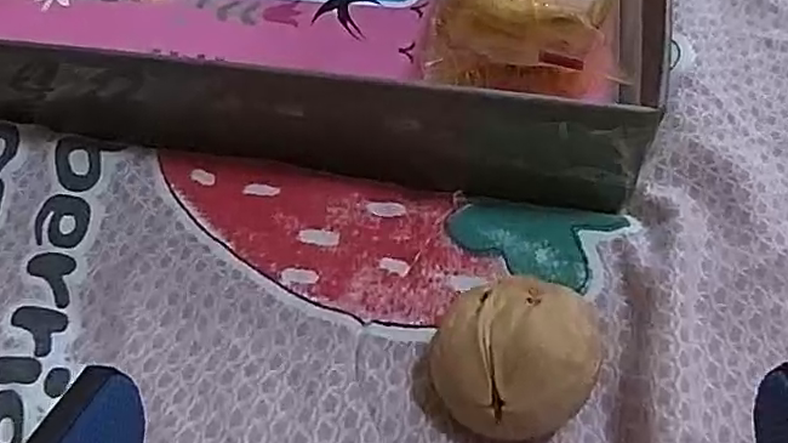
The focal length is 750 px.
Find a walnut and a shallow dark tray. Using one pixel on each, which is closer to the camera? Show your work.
Walnut: pixel (517, 358), depth ≈ 12.8 cm
Shallow dark tray: pixel (268, 115), depth ≈ 17.1 cm
Depths: 12.8 < 17.1
Closer: walnut
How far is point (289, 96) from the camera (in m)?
0.166
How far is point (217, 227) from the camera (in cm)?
17.2
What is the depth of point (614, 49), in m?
0.178
